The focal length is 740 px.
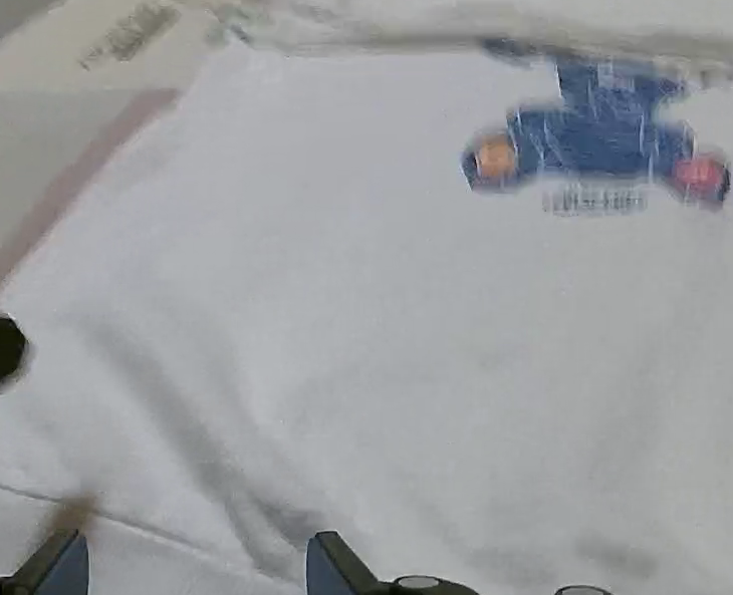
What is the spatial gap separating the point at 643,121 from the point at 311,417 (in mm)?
179

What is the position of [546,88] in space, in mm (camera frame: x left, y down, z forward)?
(-77, -87, 299)

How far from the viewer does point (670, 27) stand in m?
0.334

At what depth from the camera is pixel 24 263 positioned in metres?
0.257

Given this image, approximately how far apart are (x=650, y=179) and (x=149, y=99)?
23.4 cm

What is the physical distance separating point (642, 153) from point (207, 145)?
170mm

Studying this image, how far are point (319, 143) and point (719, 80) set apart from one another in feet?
0.585

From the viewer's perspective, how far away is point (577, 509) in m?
0.162

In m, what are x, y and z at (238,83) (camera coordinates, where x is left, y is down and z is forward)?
(0.056, -0.101, 0.338)

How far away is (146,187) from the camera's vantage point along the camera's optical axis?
281 mm

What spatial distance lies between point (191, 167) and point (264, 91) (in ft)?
0.204

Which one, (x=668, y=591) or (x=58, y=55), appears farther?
(x=58, y=55)

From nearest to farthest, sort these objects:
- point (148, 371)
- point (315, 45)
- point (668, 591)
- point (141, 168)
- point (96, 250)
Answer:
1. point (668, 591)
2. point (148, 371)
3. point (96, 250)
4. point (141, 168)
5. point (315, 45)

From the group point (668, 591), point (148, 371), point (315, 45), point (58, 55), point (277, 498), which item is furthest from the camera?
point (58, 55)

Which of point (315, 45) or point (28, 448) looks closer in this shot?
point (28, 448)

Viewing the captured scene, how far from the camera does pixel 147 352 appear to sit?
0.701ft

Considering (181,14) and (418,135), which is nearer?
(418,135)

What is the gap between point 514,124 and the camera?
0.924 feet

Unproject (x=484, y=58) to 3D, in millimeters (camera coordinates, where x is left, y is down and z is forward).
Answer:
(-56, -107, 325)

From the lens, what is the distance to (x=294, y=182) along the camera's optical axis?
0.270 meters

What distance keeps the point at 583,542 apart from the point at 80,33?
16.85 inches

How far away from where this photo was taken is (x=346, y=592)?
10.4 centimetres

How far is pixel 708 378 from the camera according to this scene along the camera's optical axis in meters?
0.183
